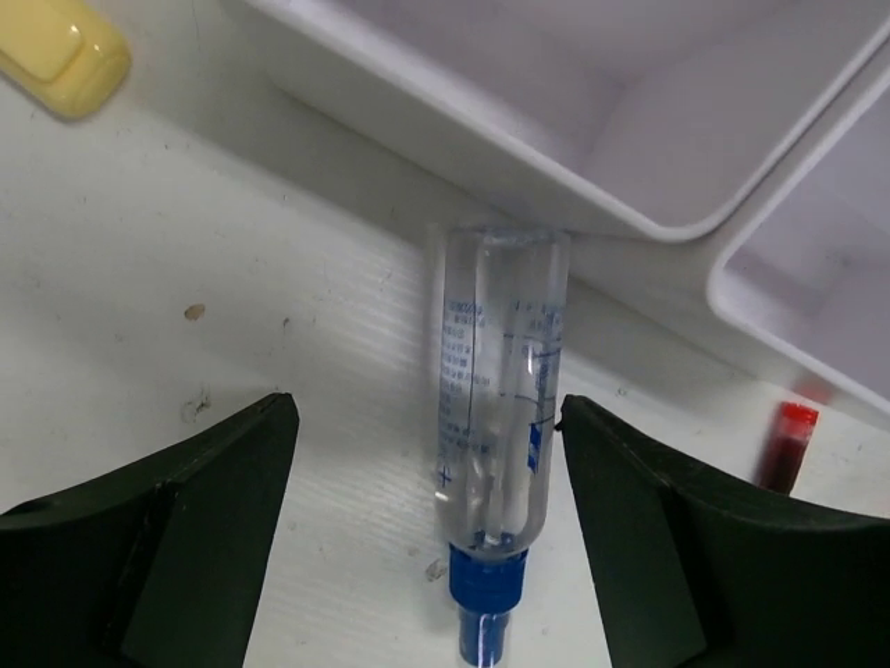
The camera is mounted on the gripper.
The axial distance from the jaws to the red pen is 0.3 in.
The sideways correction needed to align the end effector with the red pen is 4.7 in right.
